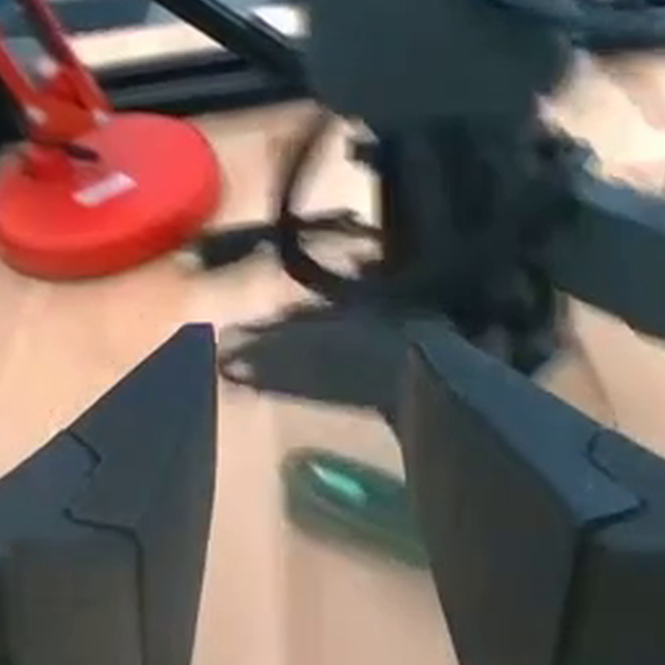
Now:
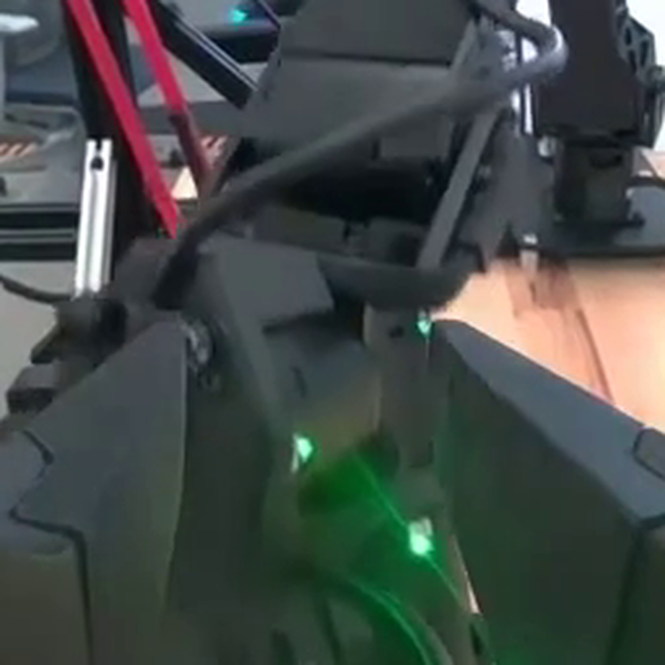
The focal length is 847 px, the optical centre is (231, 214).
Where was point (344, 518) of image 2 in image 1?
moved
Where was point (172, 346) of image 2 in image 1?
on the gripper
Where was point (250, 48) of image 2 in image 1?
out of view
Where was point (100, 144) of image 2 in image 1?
out of view
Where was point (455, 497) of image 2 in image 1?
on the gripper
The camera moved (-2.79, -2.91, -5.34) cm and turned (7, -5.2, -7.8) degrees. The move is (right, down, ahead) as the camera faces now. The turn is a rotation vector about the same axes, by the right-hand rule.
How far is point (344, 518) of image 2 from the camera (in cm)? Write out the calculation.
Match in image 1: it moved, so can't triangulate
Depth ≈ 22.0 cm
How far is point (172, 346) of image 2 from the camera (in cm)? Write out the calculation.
Match in image 1: it moves with the camera, so can't triangulate
Depth ≈ 9.5 cm
